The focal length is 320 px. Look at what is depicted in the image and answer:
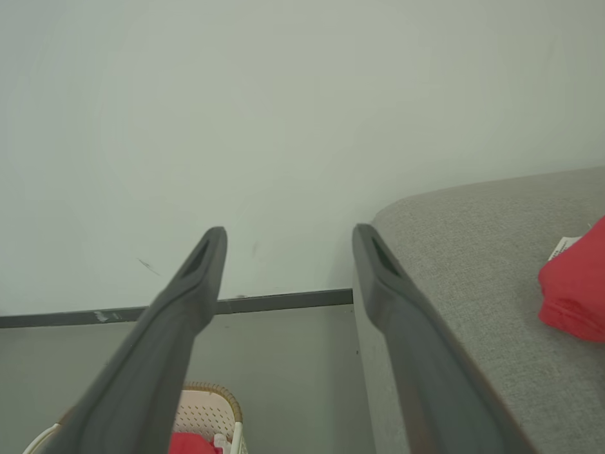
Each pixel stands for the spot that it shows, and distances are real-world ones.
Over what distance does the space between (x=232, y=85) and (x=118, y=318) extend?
2.198 ft

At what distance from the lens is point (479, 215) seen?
1.161 ft

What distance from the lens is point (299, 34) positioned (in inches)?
16.81

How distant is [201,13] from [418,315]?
0.484 m

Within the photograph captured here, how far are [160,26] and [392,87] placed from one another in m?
0.337

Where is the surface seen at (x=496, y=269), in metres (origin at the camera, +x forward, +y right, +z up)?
(0.285, 0.164, -0.036)

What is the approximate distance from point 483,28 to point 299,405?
63.7 cm

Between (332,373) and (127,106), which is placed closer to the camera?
(127,106)

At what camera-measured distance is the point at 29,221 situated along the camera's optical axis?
61.8 centimetres

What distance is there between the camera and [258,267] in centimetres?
68.5

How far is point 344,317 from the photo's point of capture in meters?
0.720

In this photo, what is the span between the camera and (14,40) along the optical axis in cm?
42.3

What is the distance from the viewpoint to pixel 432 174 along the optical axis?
548 mm

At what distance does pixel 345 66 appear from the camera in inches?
17.73

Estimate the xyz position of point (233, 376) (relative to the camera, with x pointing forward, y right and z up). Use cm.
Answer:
(62.9, -13.7, -30.0)

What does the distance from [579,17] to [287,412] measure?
2.342 feet

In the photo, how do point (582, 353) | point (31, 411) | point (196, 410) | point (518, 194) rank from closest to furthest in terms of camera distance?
point (582, 353) < point (518, 194) < point (196, 410) < point (31, 411)

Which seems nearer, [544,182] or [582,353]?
[582,353]

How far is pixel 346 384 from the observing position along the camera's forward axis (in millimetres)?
592

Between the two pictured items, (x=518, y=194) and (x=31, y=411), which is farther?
(x=31, y=411)

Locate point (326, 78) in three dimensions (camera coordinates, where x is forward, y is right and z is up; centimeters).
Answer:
(46.0, 3.5, 21.3)

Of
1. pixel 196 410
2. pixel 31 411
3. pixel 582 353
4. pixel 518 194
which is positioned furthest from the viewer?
pixel 31 411

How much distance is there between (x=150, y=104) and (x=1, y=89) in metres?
0.258
